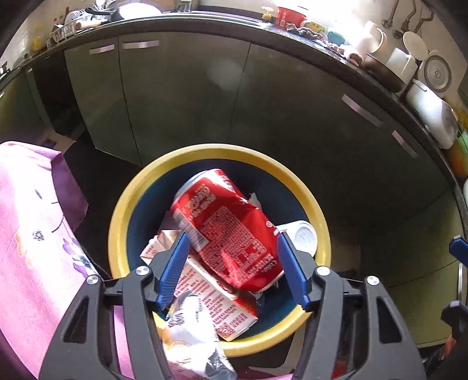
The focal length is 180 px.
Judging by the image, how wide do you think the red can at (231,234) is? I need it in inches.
2.5 inches
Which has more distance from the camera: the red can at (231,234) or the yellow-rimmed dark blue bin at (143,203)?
The yellow-rimmed dark blue bin
